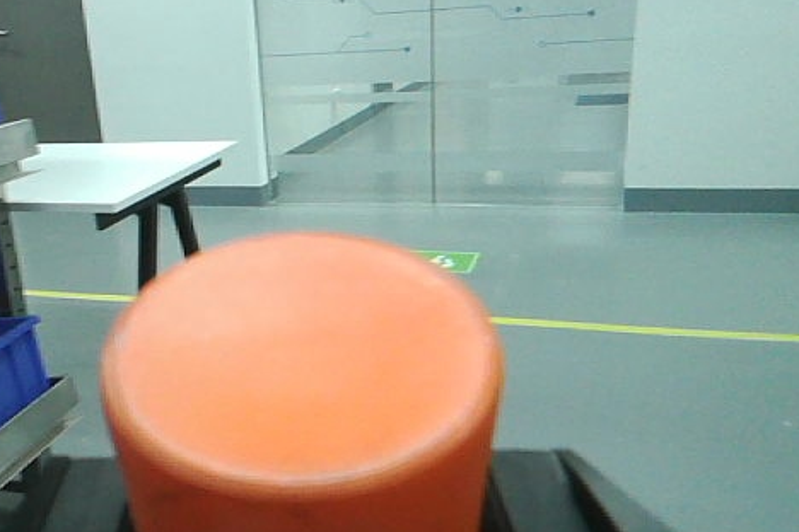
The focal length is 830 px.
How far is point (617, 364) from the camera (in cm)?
267.1
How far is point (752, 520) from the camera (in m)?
1.862
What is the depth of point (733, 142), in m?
3.961
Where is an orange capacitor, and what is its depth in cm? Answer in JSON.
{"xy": [303, 394], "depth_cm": 8.1}
